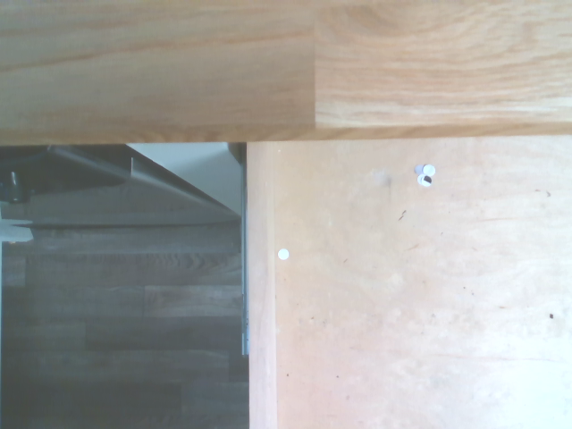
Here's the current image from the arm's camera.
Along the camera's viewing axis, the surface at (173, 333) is 1171 mm out.
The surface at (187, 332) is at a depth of 1169 mm.
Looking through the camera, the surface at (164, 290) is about 1175 mm away.
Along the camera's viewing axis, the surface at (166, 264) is 1175 mm out.
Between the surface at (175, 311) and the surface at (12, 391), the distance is 391 mm.
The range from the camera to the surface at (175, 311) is 1172 mm.
